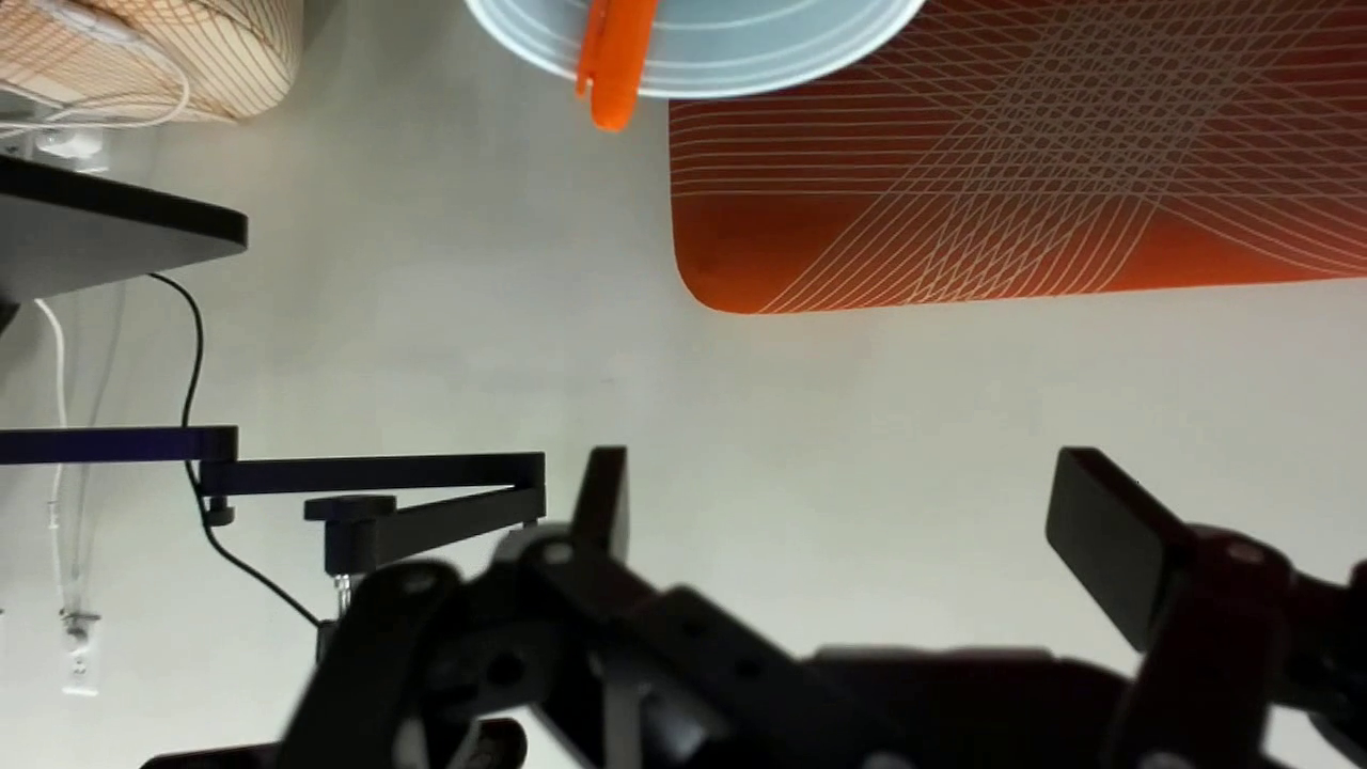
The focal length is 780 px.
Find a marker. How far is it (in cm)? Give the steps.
Pixel: (618, 64)
Endpoints: (579, 54), (643, 68)
Apparent span = √((643 − 579)² + (68 − 54)²) = 66 px
True span ≈ 1.5 cm
Depth = focal length × true span / apparent span = 780 × 1.5 / 66 = 17.7 cm
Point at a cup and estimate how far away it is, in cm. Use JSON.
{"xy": [748, 53], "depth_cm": 19.1}
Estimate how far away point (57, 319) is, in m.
1.283
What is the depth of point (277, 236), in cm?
118.2
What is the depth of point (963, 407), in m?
0.911
